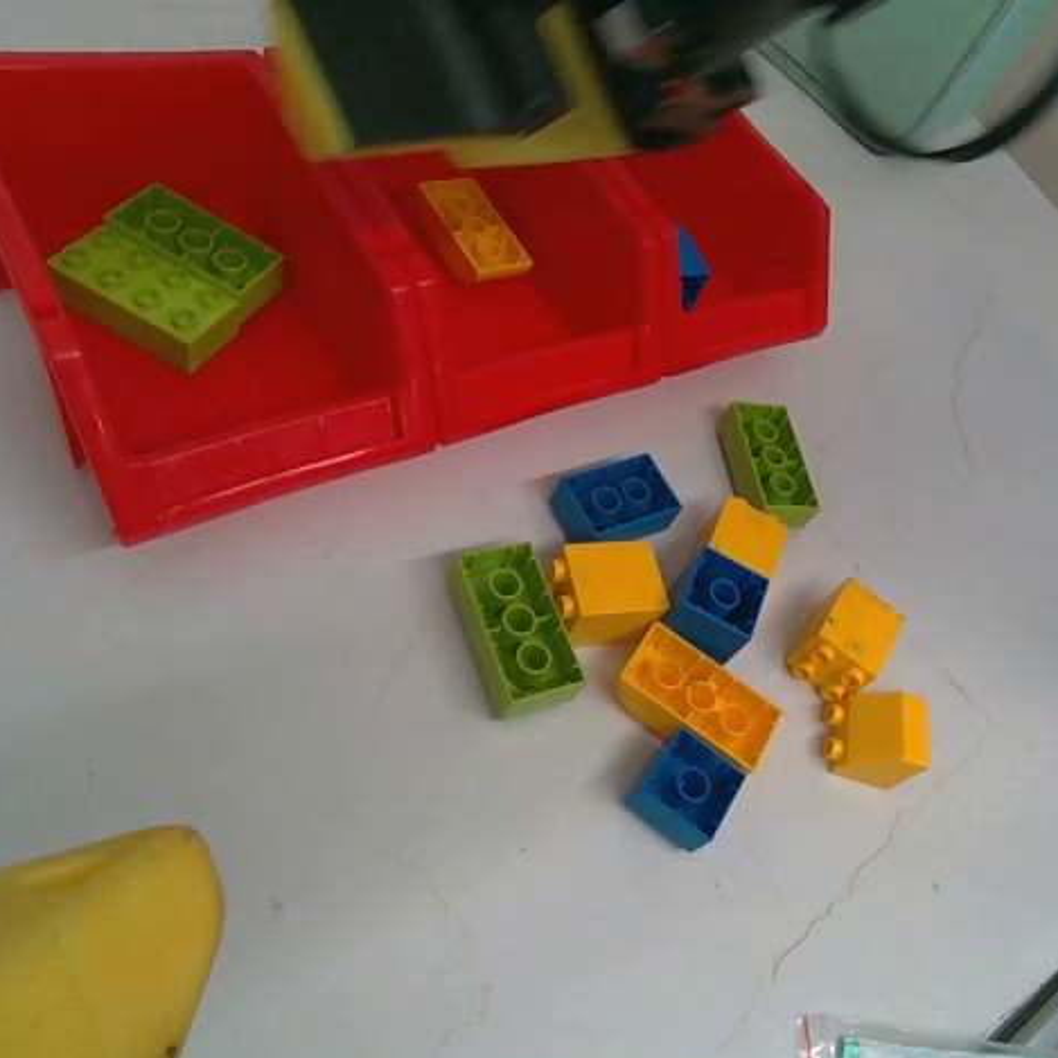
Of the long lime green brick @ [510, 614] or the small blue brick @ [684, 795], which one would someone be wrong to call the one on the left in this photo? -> The small blue brick.
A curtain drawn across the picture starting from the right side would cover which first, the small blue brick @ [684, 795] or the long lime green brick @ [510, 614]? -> The small blue brick.
